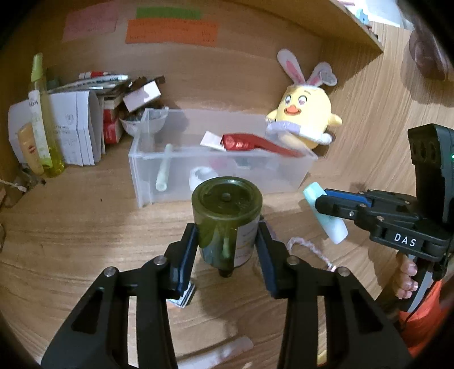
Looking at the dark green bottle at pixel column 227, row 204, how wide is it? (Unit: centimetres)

around 3 cm

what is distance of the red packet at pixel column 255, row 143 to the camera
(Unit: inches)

around 10 in

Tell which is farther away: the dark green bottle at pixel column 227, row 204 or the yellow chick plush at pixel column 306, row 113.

the yellow chick plush

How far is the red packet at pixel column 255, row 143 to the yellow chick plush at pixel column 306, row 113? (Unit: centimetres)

around 20 cm

